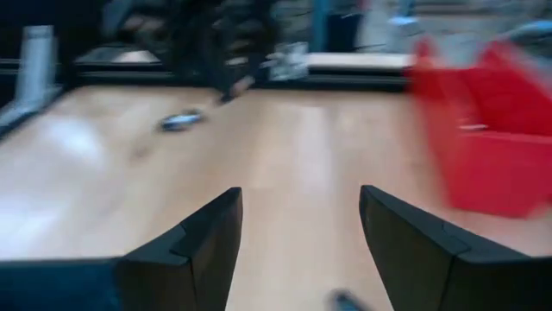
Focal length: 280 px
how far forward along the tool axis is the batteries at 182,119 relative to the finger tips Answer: 31.4 centimeters
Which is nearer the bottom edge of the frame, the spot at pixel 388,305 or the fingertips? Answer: the spot at pixel 388,305
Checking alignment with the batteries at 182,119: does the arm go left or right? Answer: left
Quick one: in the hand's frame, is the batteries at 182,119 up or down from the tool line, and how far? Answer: down: 4.2 centimeters
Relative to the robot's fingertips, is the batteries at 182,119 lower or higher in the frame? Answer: higher
